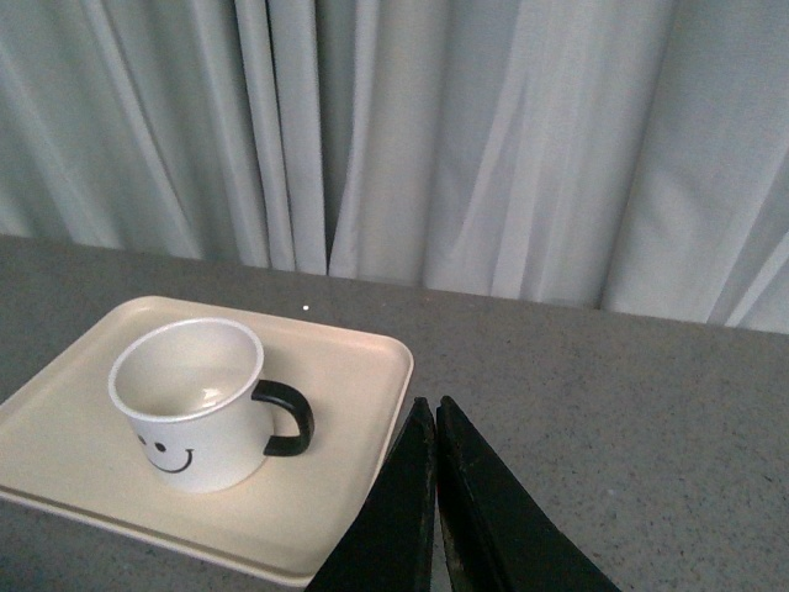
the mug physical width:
0.083 m
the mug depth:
0.359 m
